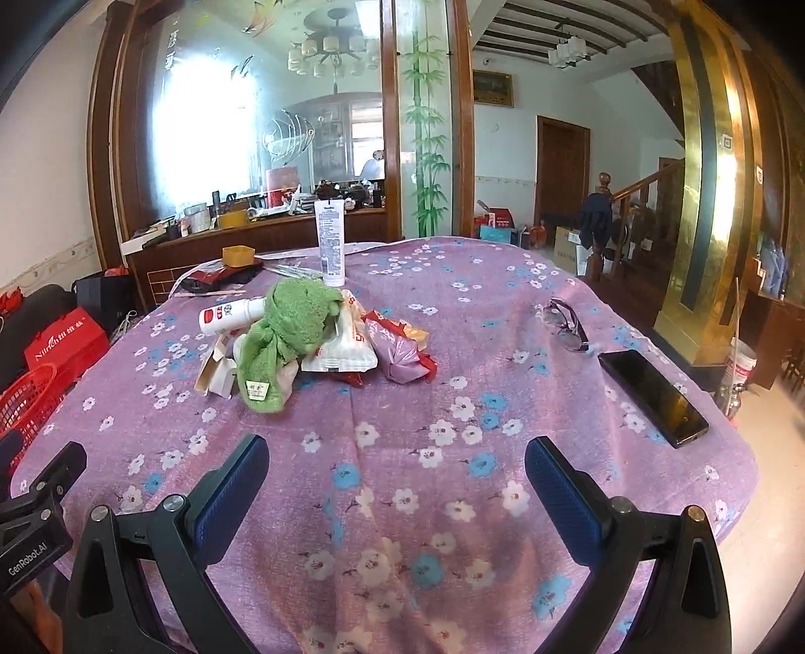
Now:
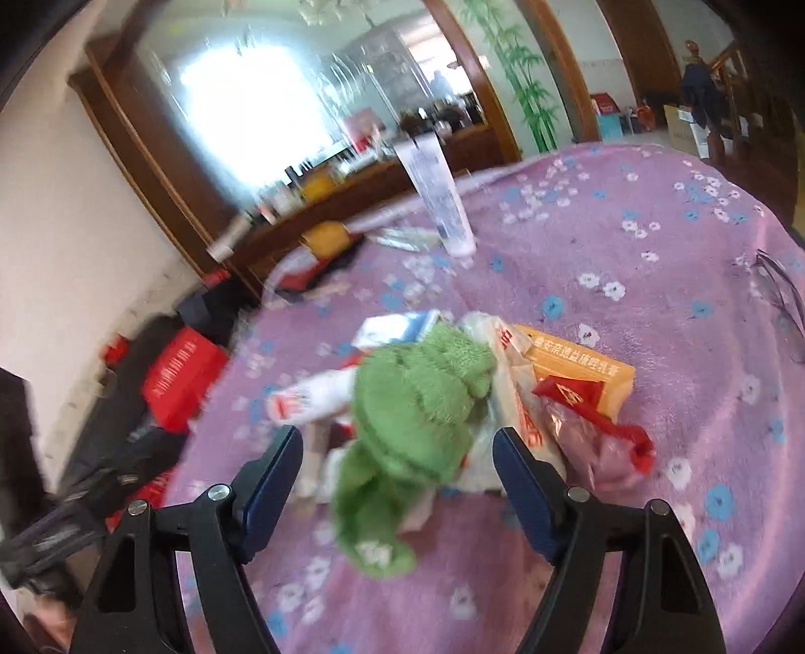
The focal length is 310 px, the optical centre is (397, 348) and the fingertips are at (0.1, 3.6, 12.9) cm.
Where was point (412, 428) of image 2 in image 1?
[299, 303]
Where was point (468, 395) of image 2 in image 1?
[328, 306]
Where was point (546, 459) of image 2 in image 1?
[365, 349]
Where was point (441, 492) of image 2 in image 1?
[301, 374]
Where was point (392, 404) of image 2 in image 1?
[292, 290]
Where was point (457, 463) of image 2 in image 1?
[316, 345]
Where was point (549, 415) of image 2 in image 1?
[369, 328]
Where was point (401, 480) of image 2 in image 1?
[287, 333]
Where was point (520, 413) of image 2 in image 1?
[353, 329]
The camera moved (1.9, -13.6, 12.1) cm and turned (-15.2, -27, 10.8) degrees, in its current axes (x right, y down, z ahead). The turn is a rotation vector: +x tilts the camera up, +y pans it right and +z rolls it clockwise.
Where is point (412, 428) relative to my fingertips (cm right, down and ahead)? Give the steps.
In image 1: (299, 303)
Lens distortion: small
Corrected for the turn = (299, 303) rotated by (15.2, 27, -10.8) degrees = (432, 223)
Disparity in y = 223 − 428 = -205 px
Pixels from centre = 223 − 348 = -125 px
Depth = (focal length × move down − pixels from centre × move ahead) ÷ disparity = (310 × (-13.6) − (-125) × 12.1) ÷ (-205) = (-4216 − (-1512.5)) ÷ (-205) = -2703.5 ÷ (-205) = 13.2 cm
Right of the camera = (x − centre x) × depth ÷ focal length = (412 − 397) × 13.2 ÷ 310 = 0.6 cm
Down from the camera = (y − centre y) × depth ÷ focal length = (428 − 348) × 13.2 ÷ 310 = 3.4 cm
From the fingertips = (right, down, depth) − fingertips = (0.6, 3.4, 13.2) − (0.1, 3.6, 12.9) = (0.5, -0.2, 0.3) cm
Would closing now pinch that exact spot? yes
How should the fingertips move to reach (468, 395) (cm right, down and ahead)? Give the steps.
In image 1: (328, 306)
Lens distortion: small
Corrected for the turn = (328, 306) rotated by (15.2, 27, -10.8) degrees = (462, 216)
Disparity in y = 216 − 395 = -179 px
Pixels from centre = 216 − 348 = -132 px
Depth = (focal length × move down − pixels from centre × move ahead) ÷ disparity = (310 × (-13.6) − (-132) × 12.1) ÷ (-179) = (-4216 − (-1597.2)) ÷ (-179) = -2618.8 ÷ (-179) = 14.6 cm
Right of the camera ≈ 3.5 cm
Down from the camera ≈ 2.3 cm
From the fingertips = (right, down, depth) − fingertips = (3.5, 2.3, 14.6) − (0.1, 3.6, 12.9) = (3.4, -1.3, 1.7) cm
Would closing now pinch that exact spot? no
